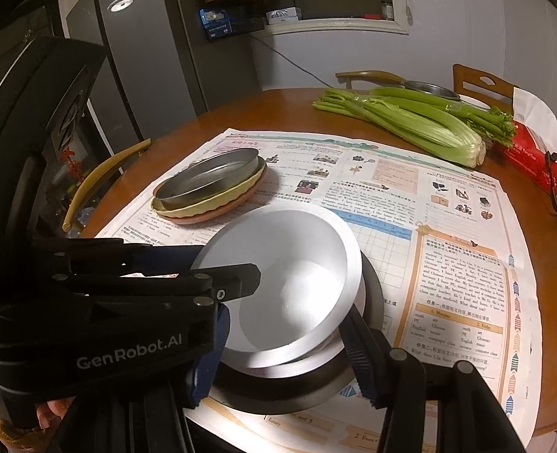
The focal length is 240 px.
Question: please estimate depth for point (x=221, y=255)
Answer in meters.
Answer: 0.160 m from the camera.

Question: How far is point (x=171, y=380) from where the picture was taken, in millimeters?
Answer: I'd estimate 62 mm.

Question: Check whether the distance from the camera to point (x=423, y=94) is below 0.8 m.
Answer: Yep.

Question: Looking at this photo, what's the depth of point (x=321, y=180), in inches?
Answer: About 12.0 in from the camera.

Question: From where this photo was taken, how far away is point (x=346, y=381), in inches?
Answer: I'd estimate 4.2 in.

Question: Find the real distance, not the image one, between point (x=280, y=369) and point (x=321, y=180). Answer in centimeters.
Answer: 24.3 cm

